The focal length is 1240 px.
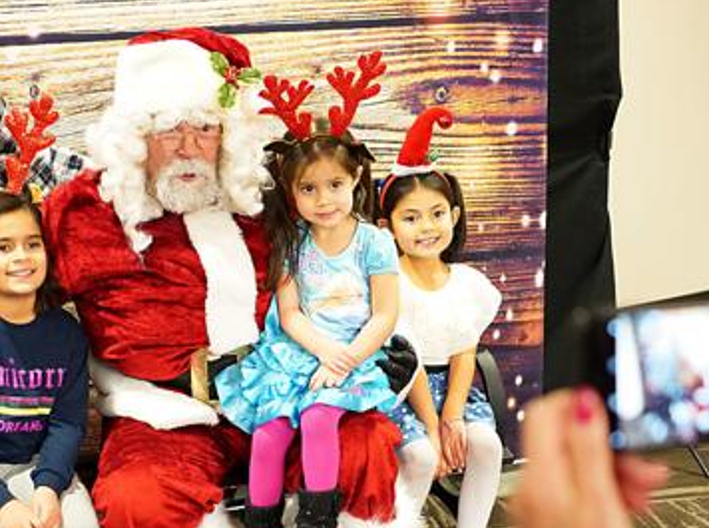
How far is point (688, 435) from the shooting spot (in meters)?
1.00

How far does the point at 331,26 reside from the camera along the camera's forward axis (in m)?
3.36

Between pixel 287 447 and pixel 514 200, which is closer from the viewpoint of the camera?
pixel 287 447

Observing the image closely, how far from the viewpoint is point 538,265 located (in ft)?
12.1

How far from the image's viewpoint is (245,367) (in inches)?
108

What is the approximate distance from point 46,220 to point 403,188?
32.9 inches

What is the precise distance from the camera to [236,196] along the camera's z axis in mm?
2766

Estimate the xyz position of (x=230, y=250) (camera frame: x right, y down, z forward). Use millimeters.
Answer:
(-281, -31, 2787)

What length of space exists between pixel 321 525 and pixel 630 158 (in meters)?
2.50

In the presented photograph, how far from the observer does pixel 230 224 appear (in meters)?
2.81

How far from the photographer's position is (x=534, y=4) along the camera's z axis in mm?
3518

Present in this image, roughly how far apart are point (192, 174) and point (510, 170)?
3.89 ft

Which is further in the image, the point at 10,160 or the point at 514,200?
the point at 514,200

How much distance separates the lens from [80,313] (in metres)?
2.80

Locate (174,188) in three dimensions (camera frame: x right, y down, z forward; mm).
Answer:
(-400, -168, 2744)

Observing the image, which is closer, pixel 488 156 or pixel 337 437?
pixel 337 437

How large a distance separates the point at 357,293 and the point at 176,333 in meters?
0.42

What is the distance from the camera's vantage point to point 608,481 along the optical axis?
801mm

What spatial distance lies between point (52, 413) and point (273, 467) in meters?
0.50

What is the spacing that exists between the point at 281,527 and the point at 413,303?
0.66 meters

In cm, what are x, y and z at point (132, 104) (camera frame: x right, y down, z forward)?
(-49, -35, 270)
